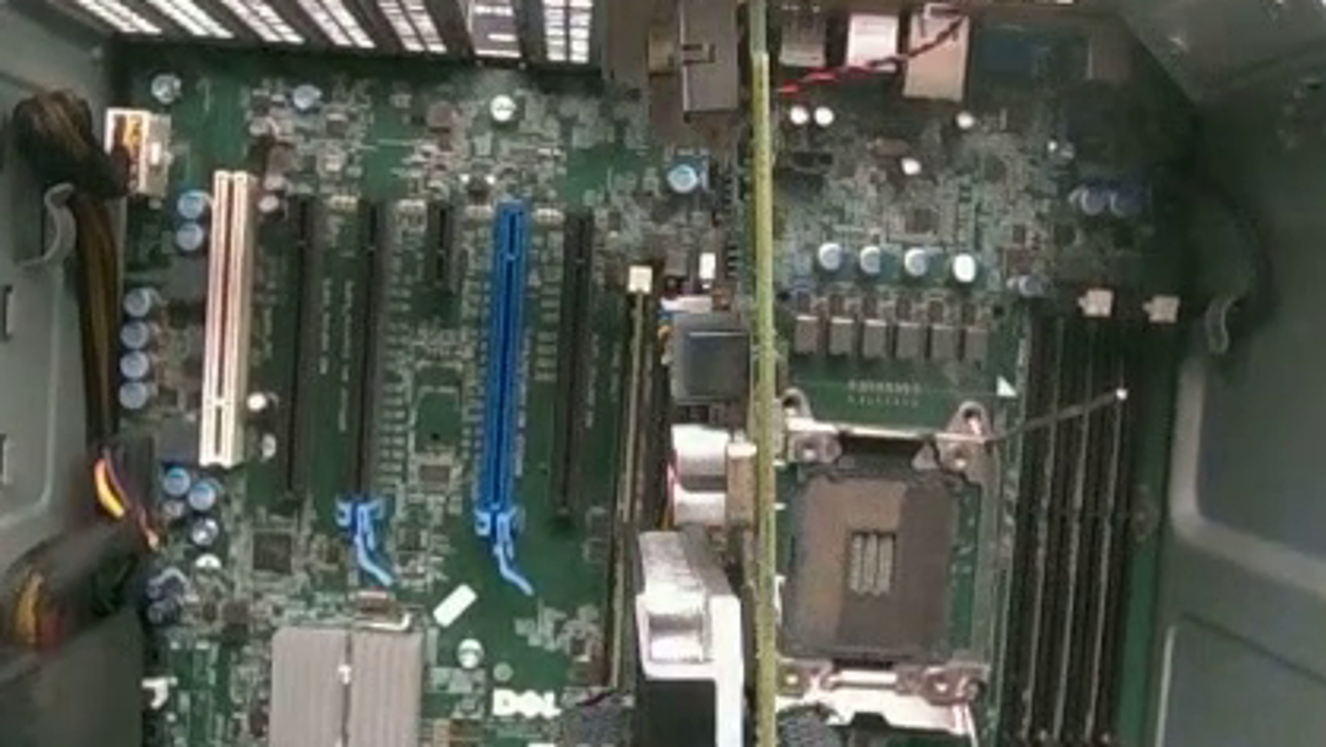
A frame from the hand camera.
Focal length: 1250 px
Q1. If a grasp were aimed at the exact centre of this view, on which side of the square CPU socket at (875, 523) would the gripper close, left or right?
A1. Left

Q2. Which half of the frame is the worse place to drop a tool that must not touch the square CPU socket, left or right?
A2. Right

